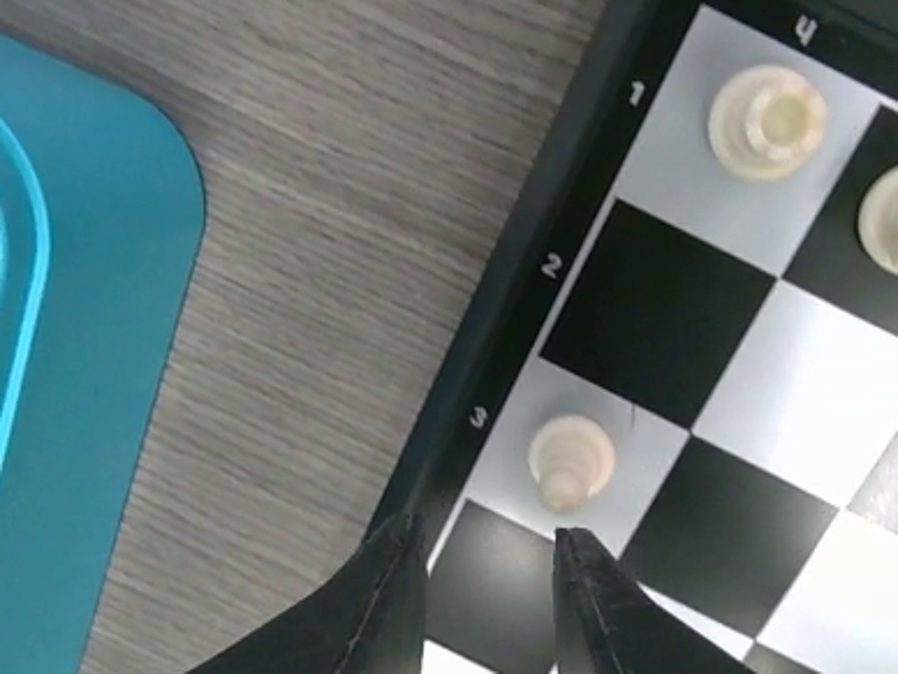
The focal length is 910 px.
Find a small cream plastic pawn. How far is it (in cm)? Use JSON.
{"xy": [570, 459], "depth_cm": 16.7}
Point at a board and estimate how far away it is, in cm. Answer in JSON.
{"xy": [882, 478], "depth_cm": 16.3}
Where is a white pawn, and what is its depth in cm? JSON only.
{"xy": [769, 114], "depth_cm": 12.4}
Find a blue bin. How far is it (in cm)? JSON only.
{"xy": [8, 378], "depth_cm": 14.1}
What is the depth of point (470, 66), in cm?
16.7
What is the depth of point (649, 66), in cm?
14.8
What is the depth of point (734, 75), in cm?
14.6
